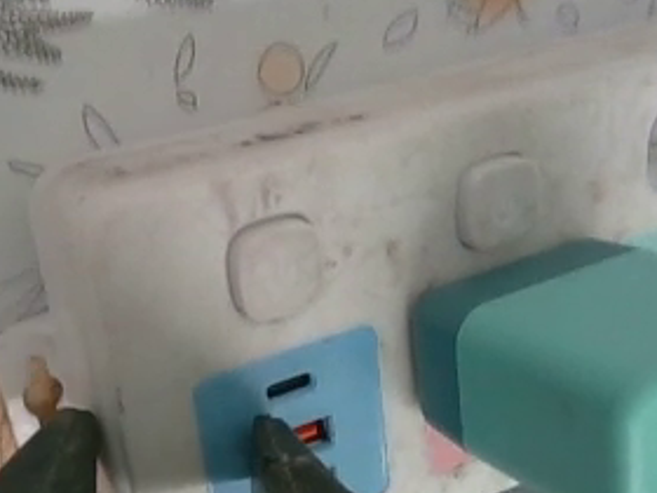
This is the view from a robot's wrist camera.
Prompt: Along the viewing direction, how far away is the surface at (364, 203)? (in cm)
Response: The surface at (364, 203) has a depth from the camera of 14.7 cm.

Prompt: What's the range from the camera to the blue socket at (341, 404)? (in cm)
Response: In this image, the depth of the blue socket at (341, 404) is roughly 15.5 cm.

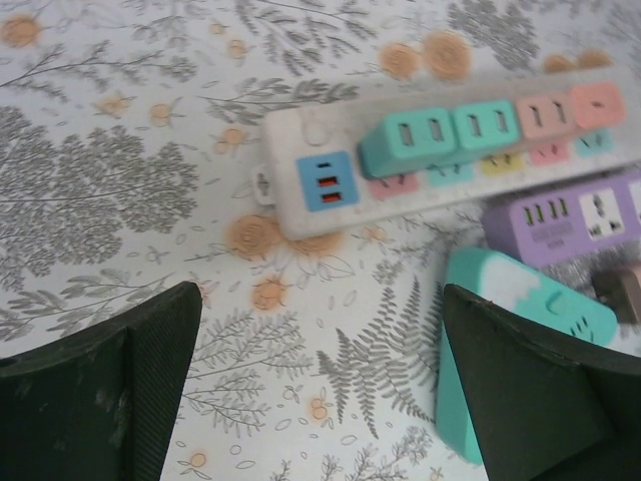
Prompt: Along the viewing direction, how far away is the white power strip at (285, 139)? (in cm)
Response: The white power strip at (285, 139) has a depth from the camera of 23.9 cm.

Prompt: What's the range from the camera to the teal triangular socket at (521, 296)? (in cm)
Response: In this image, the depth of the teal triangular socket at (521, 296) is roughly 24.8 cm.

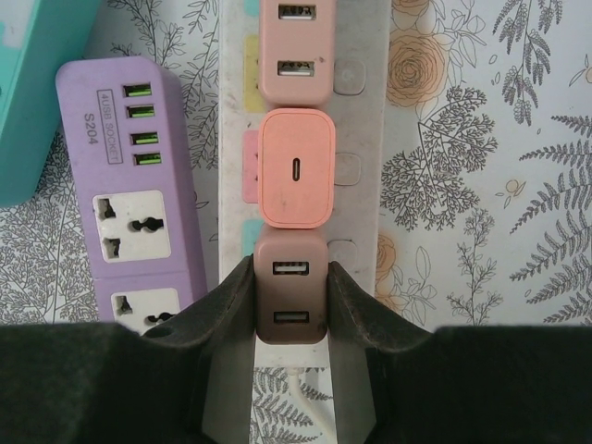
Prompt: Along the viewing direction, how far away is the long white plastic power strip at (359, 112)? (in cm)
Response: The long white plastic power strip at (359, 112) has a depth from the camera of 16.7 cm.

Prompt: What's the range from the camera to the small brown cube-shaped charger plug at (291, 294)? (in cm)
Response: In this image, the depth of the small brown cube-shaped charger plug at (291, 294) is roughly 12.7 cm.

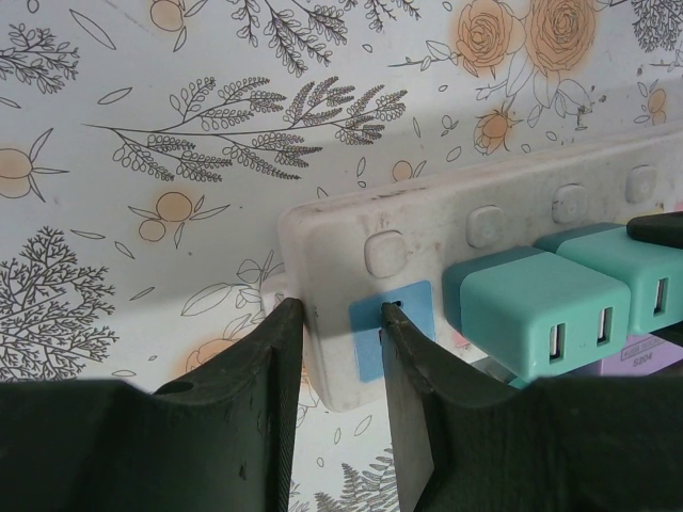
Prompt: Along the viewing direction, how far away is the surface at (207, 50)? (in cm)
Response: The surface at (207, 50) has a depth from the camera of 13.6 cm.

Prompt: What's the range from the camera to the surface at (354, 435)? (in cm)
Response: In this image, the depth of the surface at (354, 435) is roughly 20.2 cm.

